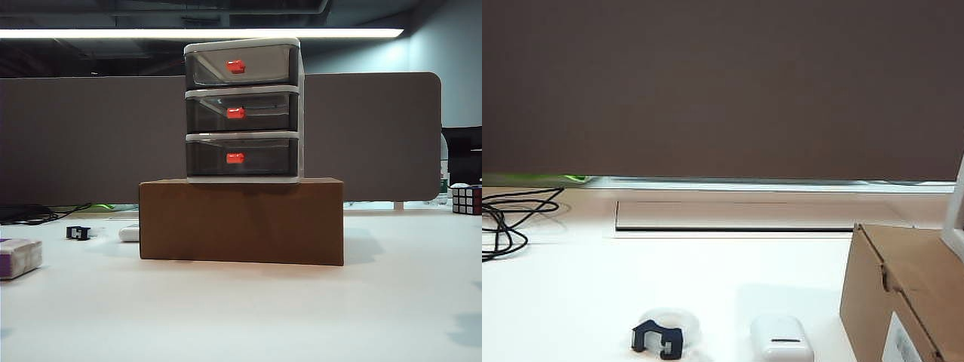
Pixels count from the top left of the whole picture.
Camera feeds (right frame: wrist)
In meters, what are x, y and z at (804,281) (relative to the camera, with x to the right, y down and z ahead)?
(0.080, 0.099, 0.494)

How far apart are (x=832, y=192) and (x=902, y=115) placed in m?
0.14

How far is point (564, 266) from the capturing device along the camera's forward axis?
48.7 centimetres

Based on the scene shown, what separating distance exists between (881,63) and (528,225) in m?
0.49

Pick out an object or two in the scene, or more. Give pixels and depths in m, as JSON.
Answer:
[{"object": "small white case", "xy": [782, 343], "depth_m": 0.359}, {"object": "black clip", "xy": [657, 338], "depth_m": 0.376}]

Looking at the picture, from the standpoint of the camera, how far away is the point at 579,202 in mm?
643

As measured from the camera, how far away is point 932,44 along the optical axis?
68.0 centimetres

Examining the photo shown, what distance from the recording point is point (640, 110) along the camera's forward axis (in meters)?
0.67

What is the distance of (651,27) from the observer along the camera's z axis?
2.060 feet

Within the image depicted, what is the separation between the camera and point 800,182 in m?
0.76

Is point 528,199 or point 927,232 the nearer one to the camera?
point 927,232

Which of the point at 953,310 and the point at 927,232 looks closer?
the point at 953,310

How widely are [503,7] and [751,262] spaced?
420 millimetres

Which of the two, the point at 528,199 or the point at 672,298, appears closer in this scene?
the point at 672,298

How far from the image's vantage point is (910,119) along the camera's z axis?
0.72m

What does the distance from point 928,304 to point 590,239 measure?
1.199 feet

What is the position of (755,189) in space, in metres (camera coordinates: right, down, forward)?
(0.048, 0.011, 0.737)

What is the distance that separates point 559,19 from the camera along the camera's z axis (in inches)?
24.06
